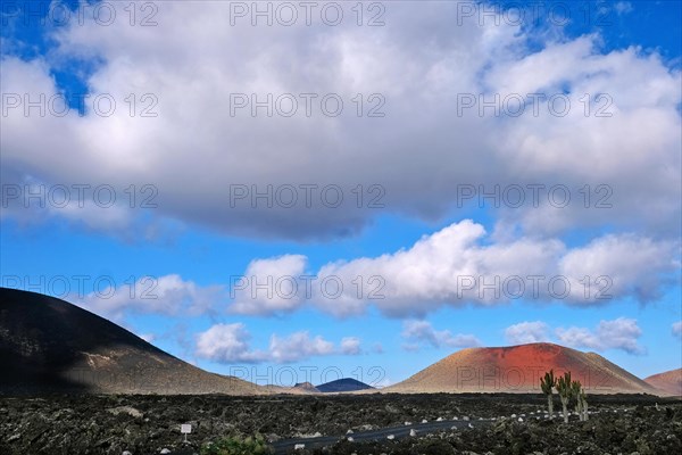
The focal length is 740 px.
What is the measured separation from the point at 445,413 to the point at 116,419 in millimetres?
31382

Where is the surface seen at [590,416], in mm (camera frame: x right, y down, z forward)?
(19322, 14657, 57344)

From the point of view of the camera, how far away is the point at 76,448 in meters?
40.9

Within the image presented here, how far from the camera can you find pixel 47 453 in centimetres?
3925

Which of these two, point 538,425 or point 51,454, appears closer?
point 51,454

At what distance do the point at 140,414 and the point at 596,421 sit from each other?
1345 inches

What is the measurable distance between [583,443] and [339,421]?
86.6ft

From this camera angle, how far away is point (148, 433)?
45.0 m

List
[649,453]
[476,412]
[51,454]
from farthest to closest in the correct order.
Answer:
[476,412] > [51,454] > [649,453]

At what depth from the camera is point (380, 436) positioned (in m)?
44.0

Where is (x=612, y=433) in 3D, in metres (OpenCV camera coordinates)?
(14.30, 10.88, 39.06)

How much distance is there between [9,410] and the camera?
60031 mm

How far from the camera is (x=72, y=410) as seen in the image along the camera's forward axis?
6012 centimetres

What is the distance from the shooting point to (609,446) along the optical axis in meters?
36.1

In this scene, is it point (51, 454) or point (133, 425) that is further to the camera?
point (133, 425)

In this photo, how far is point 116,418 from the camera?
54562mm

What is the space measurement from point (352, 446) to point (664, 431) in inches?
738

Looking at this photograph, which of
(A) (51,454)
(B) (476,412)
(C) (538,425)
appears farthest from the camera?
(B) (476,412)

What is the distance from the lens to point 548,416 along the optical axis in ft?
204

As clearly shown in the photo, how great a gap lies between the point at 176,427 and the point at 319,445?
15.5 m

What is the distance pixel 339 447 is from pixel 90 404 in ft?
158

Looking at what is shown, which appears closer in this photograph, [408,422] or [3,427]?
[3,427]

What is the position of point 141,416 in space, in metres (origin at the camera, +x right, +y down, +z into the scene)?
(-15.07, 14.30, 55.94)
